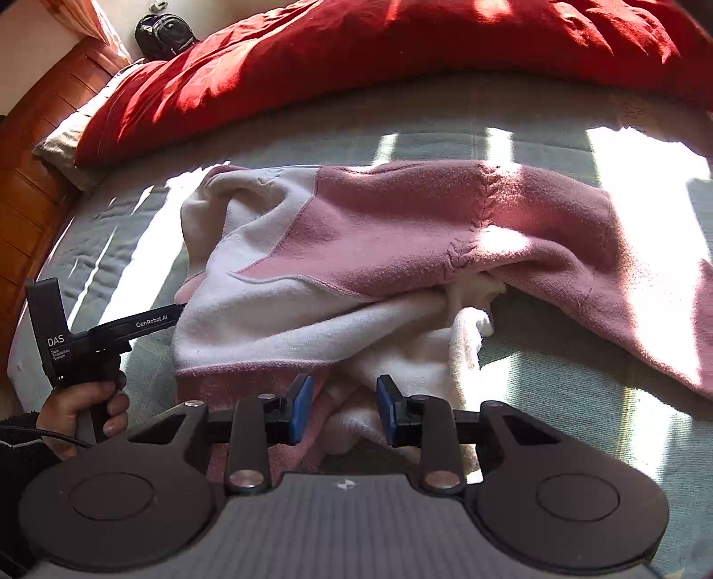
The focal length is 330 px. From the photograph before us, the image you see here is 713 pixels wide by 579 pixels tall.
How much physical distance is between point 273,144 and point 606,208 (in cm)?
47.0

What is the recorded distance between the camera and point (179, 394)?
21.0 cm

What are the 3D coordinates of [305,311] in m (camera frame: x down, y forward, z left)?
(0.004, 0.226, 0.028)

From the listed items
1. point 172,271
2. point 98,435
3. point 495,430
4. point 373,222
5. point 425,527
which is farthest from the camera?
point 172,271

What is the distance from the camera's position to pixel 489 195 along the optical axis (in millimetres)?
265

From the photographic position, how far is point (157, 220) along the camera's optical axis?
1.745 feet

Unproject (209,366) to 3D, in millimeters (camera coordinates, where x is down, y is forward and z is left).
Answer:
(39, 199, 89)

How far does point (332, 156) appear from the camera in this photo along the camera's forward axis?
1.334 ft

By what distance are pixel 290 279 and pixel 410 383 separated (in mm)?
110

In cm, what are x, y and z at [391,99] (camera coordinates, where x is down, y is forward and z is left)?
(-30.6, 42.0, -6.6)

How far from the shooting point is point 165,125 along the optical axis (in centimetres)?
60.2

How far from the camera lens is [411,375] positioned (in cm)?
21.9

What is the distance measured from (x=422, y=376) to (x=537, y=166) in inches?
10.24

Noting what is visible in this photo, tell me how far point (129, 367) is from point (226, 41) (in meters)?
0.882

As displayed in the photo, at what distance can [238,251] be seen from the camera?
28.7cm

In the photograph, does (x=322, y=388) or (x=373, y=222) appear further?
(x=373, y=222)

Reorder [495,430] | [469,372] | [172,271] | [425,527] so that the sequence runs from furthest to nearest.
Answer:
[172,271]
[469,372]
[495,430]
[425,527]

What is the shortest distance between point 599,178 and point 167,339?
53.9cm

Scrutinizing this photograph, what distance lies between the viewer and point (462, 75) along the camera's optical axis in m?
0.390

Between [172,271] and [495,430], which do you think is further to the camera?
[172,271]

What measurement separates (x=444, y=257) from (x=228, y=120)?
570 mm

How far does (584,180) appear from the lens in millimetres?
263

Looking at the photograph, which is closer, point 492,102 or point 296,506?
point 296,506
